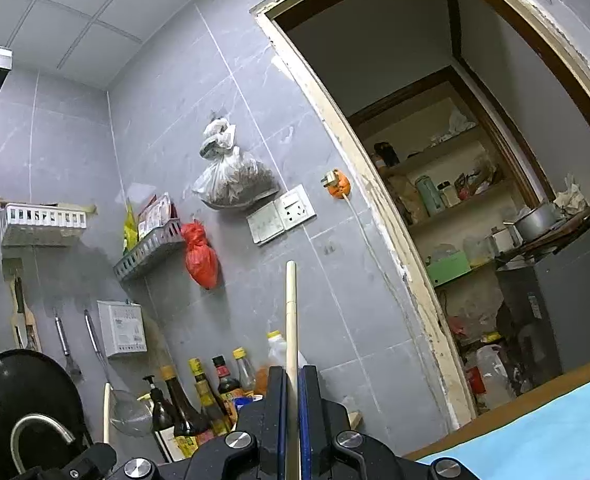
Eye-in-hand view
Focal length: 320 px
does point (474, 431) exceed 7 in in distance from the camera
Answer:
Yes
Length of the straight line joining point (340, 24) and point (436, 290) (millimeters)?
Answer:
1690 mm
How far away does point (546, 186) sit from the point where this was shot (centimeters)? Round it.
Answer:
137 cm
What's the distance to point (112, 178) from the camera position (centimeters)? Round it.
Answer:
108 cm
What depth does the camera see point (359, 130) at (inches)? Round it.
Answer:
81 in
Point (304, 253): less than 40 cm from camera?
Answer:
No
